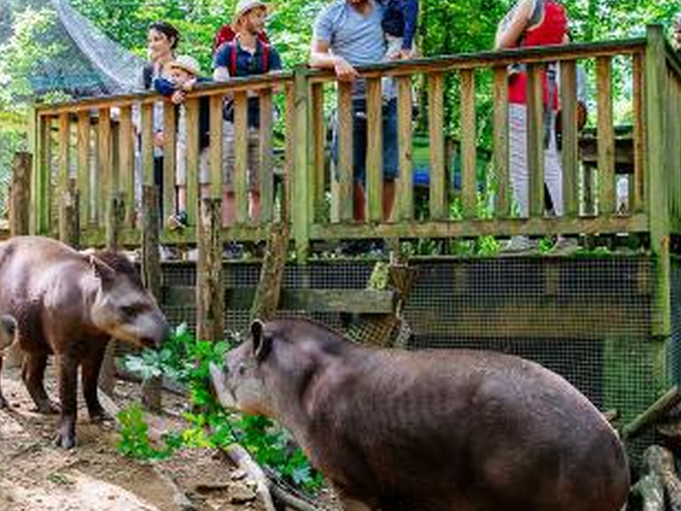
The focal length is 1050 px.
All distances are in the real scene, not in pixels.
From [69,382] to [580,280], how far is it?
3349mm

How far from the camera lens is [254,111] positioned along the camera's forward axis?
9712 millimetres

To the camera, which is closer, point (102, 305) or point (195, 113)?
point (102, 305)

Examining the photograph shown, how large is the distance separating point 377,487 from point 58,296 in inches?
108

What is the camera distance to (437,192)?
7211 mm

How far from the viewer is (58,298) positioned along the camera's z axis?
676 cm

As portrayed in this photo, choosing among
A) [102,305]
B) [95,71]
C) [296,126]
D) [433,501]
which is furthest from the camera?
[95,71]

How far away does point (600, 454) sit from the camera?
445 centimetres

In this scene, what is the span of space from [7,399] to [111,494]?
80.4 inches

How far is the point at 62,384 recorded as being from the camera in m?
6.42

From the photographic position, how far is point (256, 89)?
796cm

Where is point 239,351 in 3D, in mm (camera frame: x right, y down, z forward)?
(-555, 524, 5758)

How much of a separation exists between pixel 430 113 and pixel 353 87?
109 centimetres

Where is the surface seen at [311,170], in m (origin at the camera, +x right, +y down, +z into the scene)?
(-0.21, -0.62, 7.67)

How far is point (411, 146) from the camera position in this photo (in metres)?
7.37

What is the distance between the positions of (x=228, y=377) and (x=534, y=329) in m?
2.34

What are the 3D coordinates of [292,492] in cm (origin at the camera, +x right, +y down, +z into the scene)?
(-29, 143, 635)

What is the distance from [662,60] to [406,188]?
187cm

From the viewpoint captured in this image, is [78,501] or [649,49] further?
[649,49]

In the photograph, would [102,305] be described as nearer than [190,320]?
Yes

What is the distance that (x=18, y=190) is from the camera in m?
8.73

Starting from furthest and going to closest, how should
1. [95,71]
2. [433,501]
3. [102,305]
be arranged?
[95,71] → [102,305] → [433,501]

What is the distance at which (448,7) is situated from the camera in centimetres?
1267
